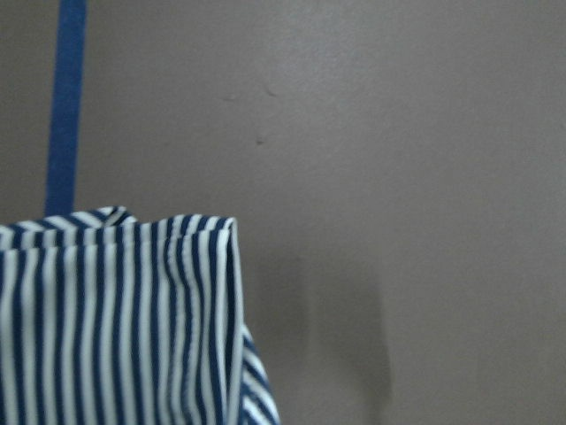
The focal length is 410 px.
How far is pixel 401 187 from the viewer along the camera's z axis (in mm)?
178

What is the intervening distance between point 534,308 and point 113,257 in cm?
18.1

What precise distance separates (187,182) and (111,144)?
3.1 centimetres

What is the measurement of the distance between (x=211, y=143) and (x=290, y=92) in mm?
40

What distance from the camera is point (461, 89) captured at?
19.1 cm

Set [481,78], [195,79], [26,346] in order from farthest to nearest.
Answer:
1. [481,78]
2. [195,79]
3. [26,346]

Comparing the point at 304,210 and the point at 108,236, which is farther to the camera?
the point at 304,210

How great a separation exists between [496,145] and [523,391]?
0.365 ft

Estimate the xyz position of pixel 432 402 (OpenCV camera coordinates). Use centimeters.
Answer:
(6.2, 8.0, 17.0)

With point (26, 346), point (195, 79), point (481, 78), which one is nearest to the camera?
point (26, 346)

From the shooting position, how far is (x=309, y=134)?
0.172 m

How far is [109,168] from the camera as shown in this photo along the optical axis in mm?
152

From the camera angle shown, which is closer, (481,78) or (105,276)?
(105,276)

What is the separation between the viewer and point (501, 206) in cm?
18.8

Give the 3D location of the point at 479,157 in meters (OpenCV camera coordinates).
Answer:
(0.090, -0.025, 0.189)

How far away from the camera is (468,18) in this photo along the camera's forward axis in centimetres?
19.8

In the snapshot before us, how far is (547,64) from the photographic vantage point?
0.671ft

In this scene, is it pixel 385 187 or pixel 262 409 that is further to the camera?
pixel 385 187

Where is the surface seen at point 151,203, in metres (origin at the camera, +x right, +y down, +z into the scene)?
(-0.050, -0.003, 0.154)

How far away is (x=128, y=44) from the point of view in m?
0.159

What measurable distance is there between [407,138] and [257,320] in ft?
0.333

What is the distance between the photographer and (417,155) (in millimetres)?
182
